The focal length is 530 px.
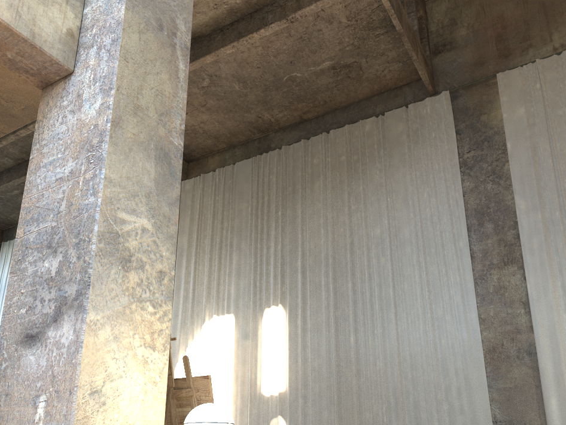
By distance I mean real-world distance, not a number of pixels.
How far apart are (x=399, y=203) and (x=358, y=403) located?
4339 millimetres

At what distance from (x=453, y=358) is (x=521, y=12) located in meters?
7.62

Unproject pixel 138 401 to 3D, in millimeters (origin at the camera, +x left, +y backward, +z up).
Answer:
(765, -2676, -993)

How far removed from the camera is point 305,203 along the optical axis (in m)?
12.9

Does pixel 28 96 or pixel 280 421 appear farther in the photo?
pixel 280 421

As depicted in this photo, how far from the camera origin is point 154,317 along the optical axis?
294cm

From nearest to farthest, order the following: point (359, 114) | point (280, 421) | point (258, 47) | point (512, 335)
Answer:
1. point (512, 335)
2. point (280, 421)
3. point (258, 47)
4. point (359, 114)

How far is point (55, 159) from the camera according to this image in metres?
3.19

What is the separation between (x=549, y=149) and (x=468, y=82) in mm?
2591

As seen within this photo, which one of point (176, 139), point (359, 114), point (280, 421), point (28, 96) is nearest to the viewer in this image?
point (176, 139)

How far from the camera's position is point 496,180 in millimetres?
10745

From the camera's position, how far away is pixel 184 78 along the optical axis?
149 inches

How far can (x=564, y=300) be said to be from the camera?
9.10 metres

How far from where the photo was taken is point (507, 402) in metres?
8.98

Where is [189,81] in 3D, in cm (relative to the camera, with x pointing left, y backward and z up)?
(216, -1271, 302)

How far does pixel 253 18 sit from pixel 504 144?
5608 millimetres

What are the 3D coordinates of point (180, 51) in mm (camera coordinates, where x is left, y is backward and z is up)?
(709, -3827, 1108)

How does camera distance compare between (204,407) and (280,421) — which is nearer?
(204,407)

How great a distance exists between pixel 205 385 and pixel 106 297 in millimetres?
982

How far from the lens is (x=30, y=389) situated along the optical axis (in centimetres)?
255

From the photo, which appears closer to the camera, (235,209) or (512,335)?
(512,335)

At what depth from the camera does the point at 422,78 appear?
1179cm

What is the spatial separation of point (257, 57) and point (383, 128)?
326 cm
